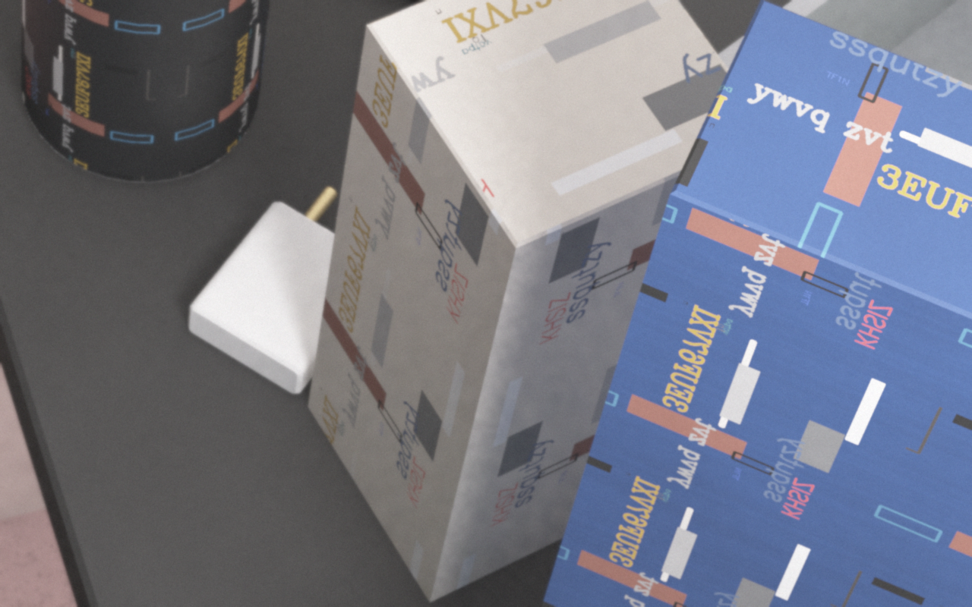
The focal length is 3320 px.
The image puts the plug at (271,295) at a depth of 987 millimeters.
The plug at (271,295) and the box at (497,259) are 194 millimeters apart.
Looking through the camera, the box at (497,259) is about 805 millimeters away.
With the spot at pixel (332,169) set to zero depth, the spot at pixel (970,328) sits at -381 millimeters.
